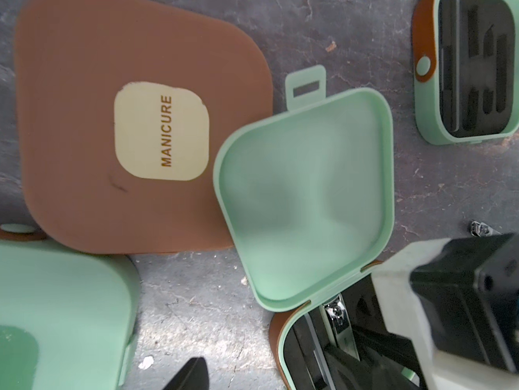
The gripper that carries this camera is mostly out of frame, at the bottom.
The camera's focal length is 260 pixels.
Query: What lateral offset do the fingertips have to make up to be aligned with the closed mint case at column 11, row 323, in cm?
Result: 11.5 cm to the left
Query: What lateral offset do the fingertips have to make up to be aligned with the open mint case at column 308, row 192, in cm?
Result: 1.3 cm to the right
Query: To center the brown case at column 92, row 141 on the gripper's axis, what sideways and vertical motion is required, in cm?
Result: 8.4 cm to the left, then 6.8 cm up
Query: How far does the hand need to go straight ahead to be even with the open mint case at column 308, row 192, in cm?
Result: approx. 8.8 cm
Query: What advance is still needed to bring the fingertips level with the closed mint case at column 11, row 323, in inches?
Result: approx. 0.7 in
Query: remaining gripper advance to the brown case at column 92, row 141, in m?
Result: approx. 0.053 m
